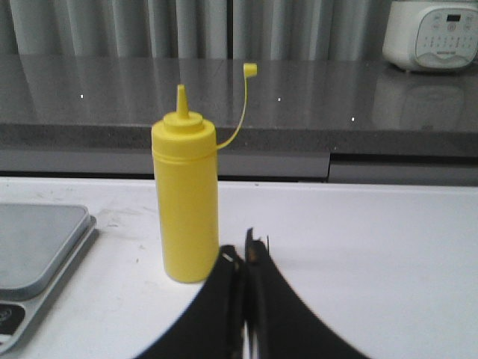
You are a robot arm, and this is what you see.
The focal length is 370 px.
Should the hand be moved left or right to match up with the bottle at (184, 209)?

Should be left.

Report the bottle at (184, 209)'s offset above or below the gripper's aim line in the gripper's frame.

Go 8.9 cm down.

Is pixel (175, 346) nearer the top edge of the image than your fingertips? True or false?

False.

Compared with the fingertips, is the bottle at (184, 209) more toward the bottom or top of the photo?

The bottle at (184, 209) is closer to the top edge than the fingertips.

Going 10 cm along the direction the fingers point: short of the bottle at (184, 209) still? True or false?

true

